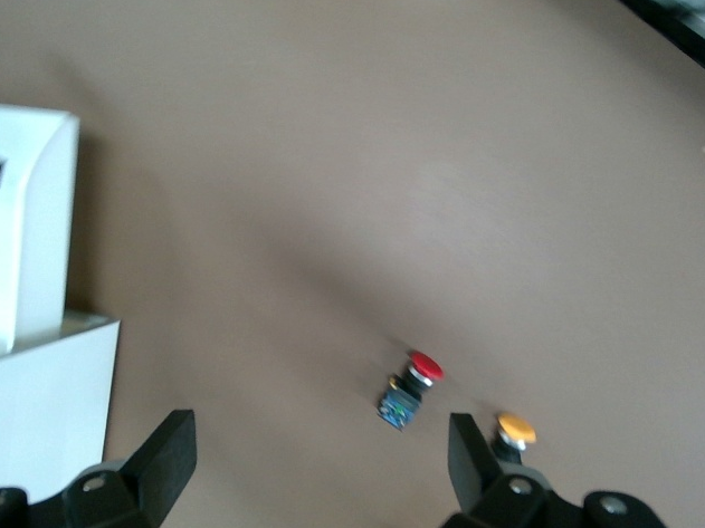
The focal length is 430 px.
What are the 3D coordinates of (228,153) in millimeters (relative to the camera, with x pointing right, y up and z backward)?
(-138, 123, -481)

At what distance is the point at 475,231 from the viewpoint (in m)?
0.461

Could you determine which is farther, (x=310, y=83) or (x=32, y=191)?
(x=310, y=83)

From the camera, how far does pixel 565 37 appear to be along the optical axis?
0.433m

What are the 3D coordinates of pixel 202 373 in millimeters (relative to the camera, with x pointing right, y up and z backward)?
(-176, -129, -508)

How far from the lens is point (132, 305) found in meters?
0.509

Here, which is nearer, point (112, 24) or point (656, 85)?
point (656, 85)

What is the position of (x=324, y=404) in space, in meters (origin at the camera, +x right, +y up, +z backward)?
(-0.032, -0.162, -0.495)

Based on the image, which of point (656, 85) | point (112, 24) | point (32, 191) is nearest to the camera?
point (32, 191)

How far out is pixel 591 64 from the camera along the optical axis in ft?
1.420

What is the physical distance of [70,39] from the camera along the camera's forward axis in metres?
0.487

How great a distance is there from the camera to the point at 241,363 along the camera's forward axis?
1.646ft

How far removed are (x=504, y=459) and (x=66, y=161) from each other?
54.6 cm

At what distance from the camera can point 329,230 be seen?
0.477 metres

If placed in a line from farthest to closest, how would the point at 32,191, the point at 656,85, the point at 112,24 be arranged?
the point at 112,24 > the point at 656,85 > the point at 32,191

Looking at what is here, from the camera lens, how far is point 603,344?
0.457 metres

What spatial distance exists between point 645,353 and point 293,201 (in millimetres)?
411

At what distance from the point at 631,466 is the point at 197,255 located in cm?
53.7

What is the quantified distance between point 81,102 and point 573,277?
58.2 cm

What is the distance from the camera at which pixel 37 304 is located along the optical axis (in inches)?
16.37

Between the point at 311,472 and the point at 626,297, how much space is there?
401 millimetres

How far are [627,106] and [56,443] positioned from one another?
669 millimetres

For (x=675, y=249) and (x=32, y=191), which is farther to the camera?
(x=675, y=249)
